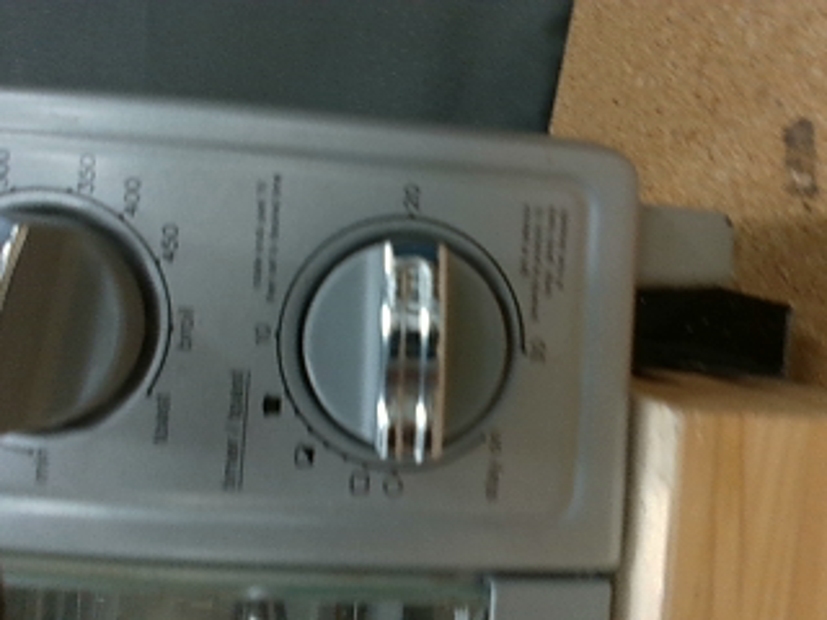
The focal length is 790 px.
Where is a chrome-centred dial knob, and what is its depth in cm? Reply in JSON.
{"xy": [407, 331], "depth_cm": 11.9}
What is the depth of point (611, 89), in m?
0.331
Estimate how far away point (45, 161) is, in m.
0.133
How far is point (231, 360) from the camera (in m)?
0.135
